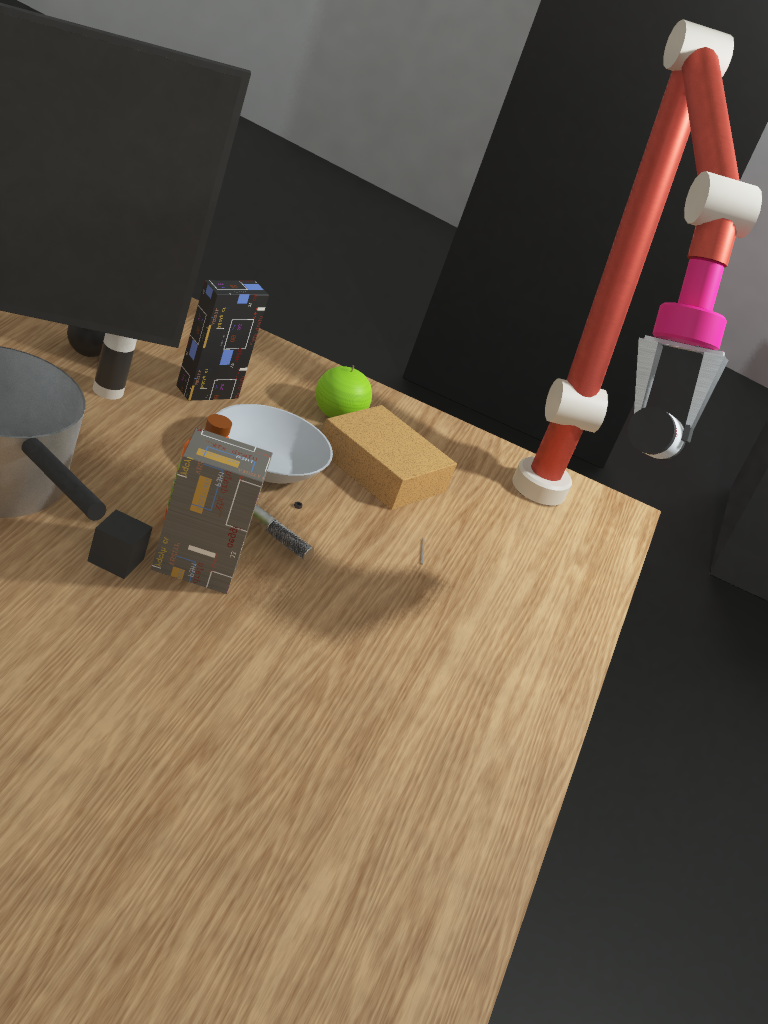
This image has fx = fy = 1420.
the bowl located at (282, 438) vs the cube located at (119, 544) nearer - the cube
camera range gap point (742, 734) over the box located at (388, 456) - 1.01 m
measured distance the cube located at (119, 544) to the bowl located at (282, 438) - 0.41 m
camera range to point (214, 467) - 1.57 m
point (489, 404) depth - 3.73 m
